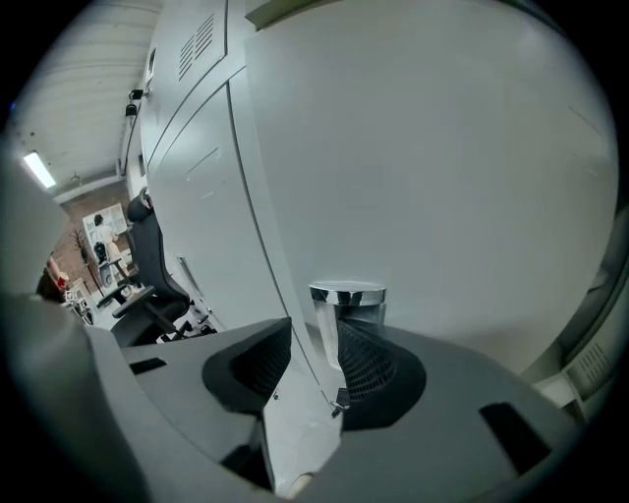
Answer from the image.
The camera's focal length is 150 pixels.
sensor-to-spot at pixel column 230, row 236 distance - 12 centimetres
distance the locker door seen at column 432, row 167 to the spot at pixel column 324, row 267 - 8 centimetres
camera-to-spot at pixel column 336, row 175 distance - 7 centimetres
shallower of the spot at pixel column 248, row 129 and the spot at pixel column 232, row 351 - the spot at pixel column 232, row 351
